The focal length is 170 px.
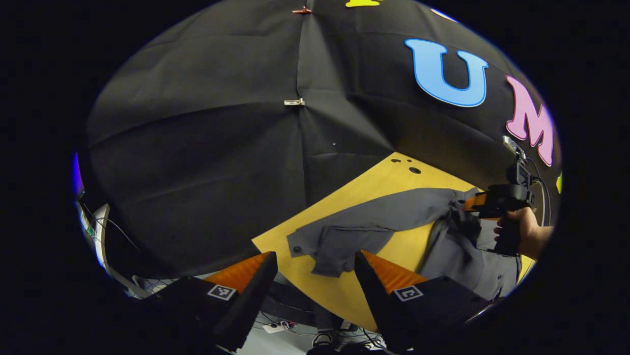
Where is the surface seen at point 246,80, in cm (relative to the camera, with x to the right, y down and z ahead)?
(-26.1, -42.0, 47.3)

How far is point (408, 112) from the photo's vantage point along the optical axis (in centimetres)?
55.3

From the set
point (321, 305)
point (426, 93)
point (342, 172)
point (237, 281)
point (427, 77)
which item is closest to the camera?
point (237, 281)

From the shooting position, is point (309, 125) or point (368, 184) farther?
point (309, 125)

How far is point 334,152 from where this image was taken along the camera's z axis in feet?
2.726

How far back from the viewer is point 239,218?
27.70 inches

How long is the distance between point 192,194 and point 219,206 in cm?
14.1

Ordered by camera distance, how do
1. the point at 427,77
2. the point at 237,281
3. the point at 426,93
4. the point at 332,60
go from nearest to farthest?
the point at 237,281, the point at 427,77, the point at 426,93, the point at 332,60

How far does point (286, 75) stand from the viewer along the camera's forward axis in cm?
55.9

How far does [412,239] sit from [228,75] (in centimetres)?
79.6

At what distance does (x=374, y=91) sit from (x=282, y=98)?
0.401 m

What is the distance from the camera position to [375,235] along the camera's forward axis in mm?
305

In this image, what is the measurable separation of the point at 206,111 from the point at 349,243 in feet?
2.069

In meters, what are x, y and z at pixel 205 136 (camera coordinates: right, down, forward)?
(-0.396, -0.173, 0.479)

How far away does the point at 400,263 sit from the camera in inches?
9.25

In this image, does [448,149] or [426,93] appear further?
[448,149]

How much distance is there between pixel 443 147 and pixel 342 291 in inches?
27.47

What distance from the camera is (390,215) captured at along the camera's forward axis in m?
0.355

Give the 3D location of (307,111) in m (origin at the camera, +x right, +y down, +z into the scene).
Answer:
(-0.037, -0.346, 0.693)

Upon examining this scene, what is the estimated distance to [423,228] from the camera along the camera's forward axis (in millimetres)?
311

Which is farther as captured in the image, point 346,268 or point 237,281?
point 346,268

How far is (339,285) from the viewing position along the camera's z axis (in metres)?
0.204

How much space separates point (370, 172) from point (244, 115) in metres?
0.542
